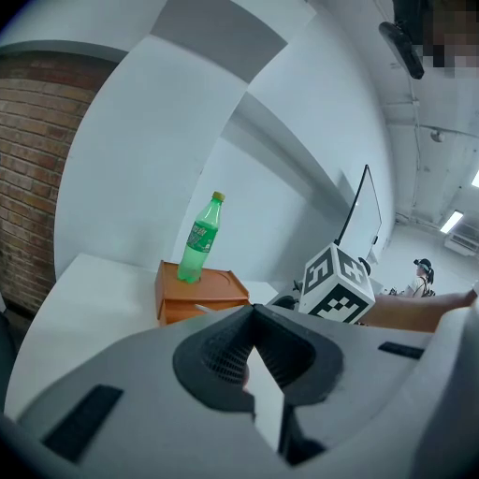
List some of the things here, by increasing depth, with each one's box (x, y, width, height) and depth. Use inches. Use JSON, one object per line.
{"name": "white marker cube", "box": [298, 243, 77, 80], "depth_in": 4.7}
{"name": "brown box", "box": [155, 261, 96, 66], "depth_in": 10.6}
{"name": "green plastic bottle", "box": [178, 192, 47, 91], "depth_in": 12.2}

